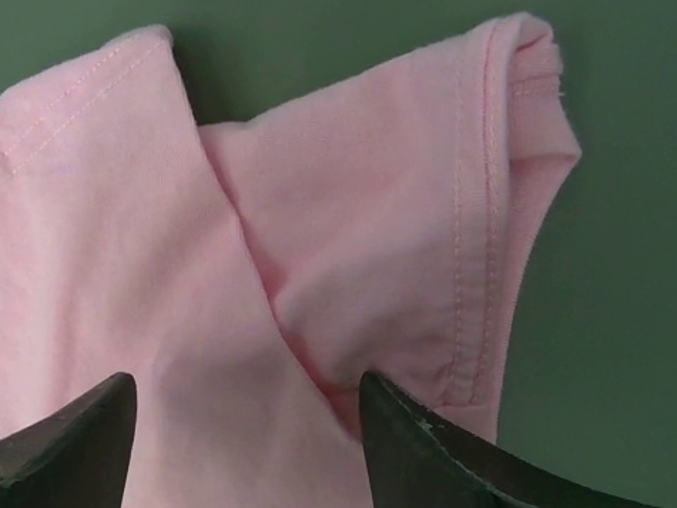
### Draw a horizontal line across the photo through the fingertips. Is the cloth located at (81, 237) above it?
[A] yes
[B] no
A

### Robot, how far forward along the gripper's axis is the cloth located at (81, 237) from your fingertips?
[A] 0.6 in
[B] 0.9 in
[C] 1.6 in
C

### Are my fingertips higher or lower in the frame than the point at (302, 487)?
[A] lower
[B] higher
B

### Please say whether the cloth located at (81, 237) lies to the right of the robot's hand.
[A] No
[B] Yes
A

